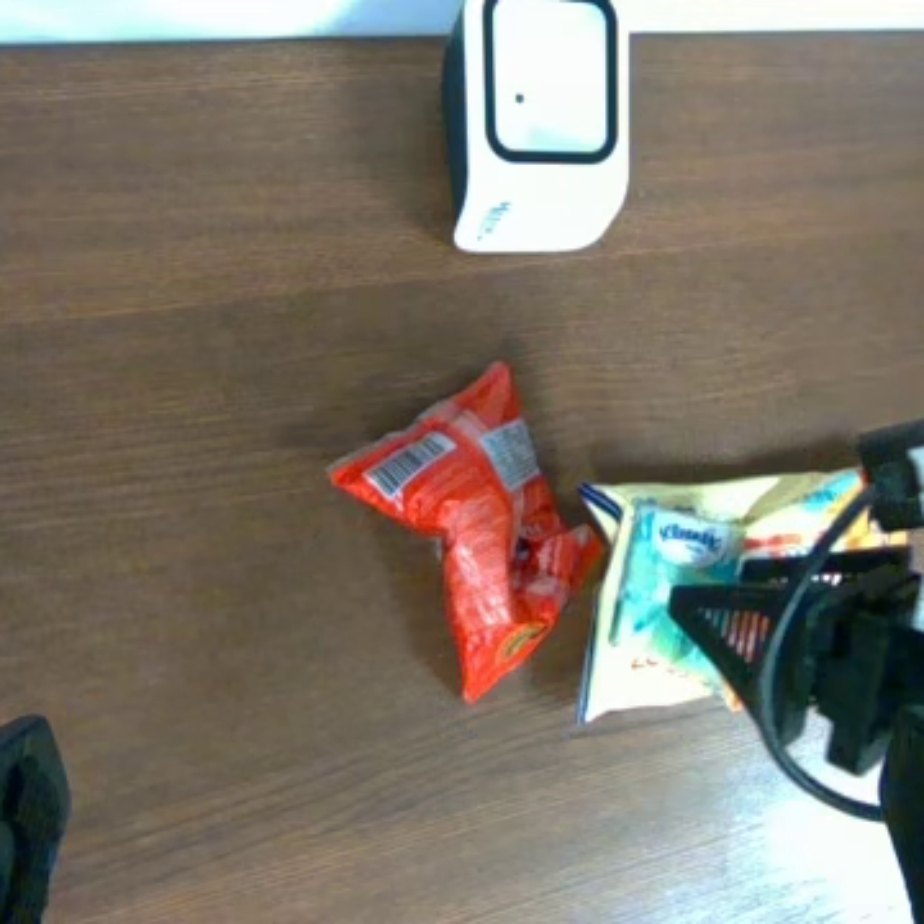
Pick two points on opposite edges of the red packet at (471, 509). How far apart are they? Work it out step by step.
Physical size ≈ 12.5 cm
Edges: (417, 420), (545, 630)
Apparent size = √((545 − 417)² + (630 − 420)²) = 246 px
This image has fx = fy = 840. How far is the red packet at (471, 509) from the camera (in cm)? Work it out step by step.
Distance = focal length × physical size / apparent size = 840 × 12.5 / 246 = 42.7 cm
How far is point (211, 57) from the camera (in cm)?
46.1
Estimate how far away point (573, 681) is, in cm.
46.2
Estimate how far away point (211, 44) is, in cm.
46.2
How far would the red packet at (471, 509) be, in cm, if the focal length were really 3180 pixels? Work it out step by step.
Distance = focal length × physical size / apparent size = 3180 × 12.5 / 246 = 161.6 cm
